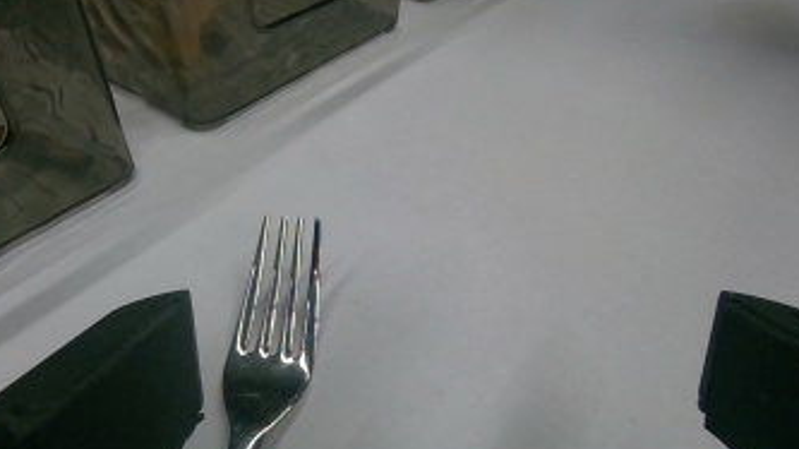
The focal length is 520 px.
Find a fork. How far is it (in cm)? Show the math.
Location: (267, 366)
Endpoints: (225, 383), (295, 401)
Size in pixels = √((295 - 225)² + (401 - 383)²) = 72 px
True size ≈ 2.0 cm
Distance = focal length × true size / size in pixels = 520 × 2.0 / 72 = 14.4 cm
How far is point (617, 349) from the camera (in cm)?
16.7
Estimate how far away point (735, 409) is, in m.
0.076
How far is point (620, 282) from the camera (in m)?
0.187
